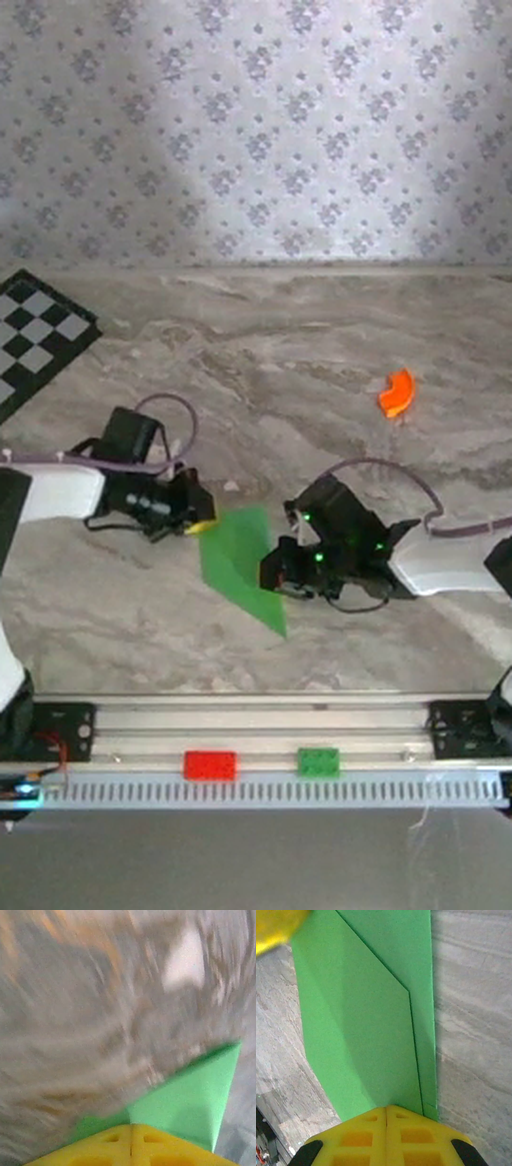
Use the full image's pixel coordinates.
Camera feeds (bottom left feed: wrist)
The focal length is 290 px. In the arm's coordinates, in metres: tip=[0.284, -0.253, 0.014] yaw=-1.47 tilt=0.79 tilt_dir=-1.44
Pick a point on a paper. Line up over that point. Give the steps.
Paper: at (196, 1098)
Going straight down, the gripper lands at: (125, 1138)
Error right in the image ≈ 0.039 m
Error up in the image ≈ -0.003 m
Image right, in the arm's axes = (cos(yaw), sin(yaw)) = (cos(-1.47), sin(-1.47)) = (0.101, -0.995)
Image up, in the arm's axes = (-sin(yaw), cos(yaw)) = (0.995, 0.101)
Move = error right × image right + error up × image up = 0.039 × (0.101, -0.995) + (-0.003) × (0.995, 0.101) = (0.001, -0.039) m
Goal = tip + move = (0.284, -0.253) + (0.001, -0.039) = (0.285, -0.292) m
Distance to move = √(0.001² + (-0.039)²) = 0.039 m
Lined up before the move (within 0.02 m)? 0.039 ≥ 0.02, so no
